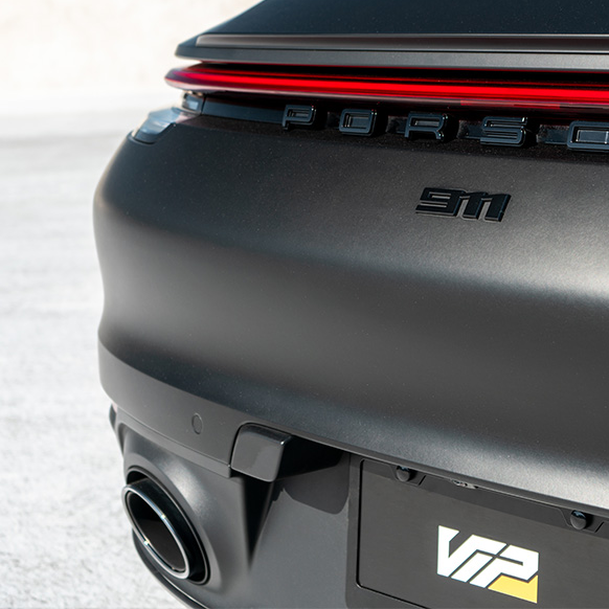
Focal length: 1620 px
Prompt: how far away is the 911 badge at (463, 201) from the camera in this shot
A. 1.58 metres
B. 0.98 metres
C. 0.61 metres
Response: A.

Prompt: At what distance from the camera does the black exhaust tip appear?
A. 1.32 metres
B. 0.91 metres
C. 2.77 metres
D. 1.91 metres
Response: D.

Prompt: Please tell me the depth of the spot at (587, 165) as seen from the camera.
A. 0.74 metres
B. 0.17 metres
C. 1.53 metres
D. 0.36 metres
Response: C.

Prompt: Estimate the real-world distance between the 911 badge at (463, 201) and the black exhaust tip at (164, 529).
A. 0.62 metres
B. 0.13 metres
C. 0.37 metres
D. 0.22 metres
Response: A.

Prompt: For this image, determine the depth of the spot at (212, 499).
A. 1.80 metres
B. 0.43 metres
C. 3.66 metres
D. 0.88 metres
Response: A.

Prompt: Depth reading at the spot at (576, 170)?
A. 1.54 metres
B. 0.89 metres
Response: A.

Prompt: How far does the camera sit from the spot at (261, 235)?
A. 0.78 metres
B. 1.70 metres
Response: B.

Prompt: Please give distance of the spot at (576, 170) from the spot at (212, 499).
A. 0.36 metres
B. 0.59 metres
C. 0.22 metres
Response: B.

